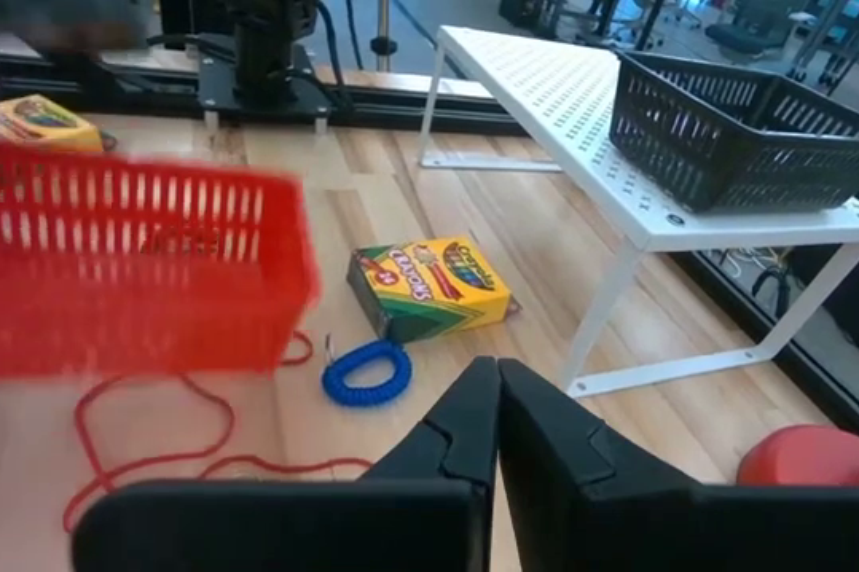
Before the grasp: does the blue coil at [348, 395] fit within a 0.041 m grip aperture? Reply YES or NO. NO
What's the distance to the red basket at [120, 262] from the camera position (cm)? approx. 28.3 cm
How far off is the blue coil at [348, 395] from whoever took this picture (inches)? approx. 11.8 in
